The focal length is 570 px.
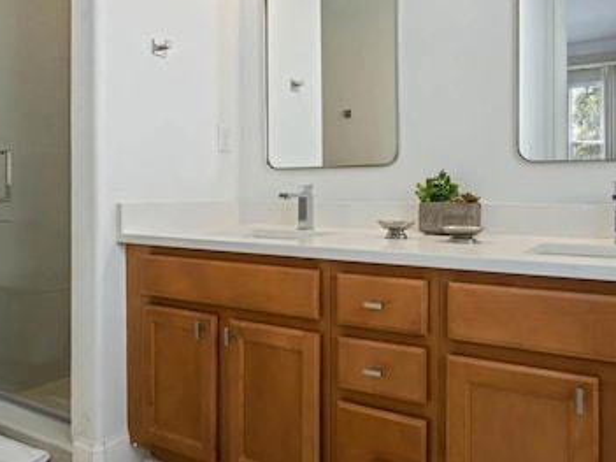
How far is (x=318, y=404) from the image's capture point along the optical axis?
160 centimetres

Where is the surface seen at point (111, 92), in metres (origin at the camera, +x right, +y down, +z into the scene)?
(-0.66, -0.48, 2.04)

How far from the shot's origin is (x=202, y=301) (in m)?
1.88

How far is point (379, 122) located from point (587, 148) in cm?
76

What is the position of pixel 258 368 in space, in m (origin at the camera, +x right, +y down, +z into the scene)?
(-0.13, 0.40, 1.74)

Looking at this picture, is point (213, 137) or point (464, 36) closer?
point (464, 36)

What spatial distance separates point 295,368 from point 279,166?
1.01 metres

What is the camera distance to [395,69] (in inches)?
80.3

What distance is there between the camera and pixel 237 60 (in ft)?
8.15

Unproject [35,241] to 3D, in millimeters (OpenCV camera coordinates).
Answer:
(-1213, 37, 2805)

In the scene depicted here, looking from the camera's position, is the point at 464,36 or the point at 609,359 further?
the point at 464,36

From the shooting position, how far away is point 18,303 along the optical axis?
2.81m

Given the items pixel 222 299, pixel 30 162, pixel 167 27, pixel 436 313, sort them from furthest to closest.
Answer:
pixel 30 162 → pixel 167 27 → pixel 222 299 → pixel 436 313

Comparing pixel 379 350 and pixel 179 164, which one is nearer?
pixel 379 350

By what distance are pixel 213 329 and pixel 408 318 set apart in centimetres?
70

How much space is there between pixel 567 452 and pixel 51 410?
6.80 ft

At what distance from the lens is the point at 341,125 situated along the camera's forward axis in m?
2.22

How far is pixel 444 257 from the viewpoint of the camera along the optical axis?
133 centimetres

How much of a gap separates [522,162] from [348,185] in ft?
2.28

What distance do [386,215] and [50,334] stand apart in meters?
1.68

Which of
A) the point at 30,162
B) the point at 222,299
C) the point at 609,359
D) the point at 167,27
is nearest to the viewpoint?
the point at 609,359

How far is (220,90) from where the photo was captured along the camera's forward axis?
2.42 m

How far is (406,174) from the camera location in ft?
6.71
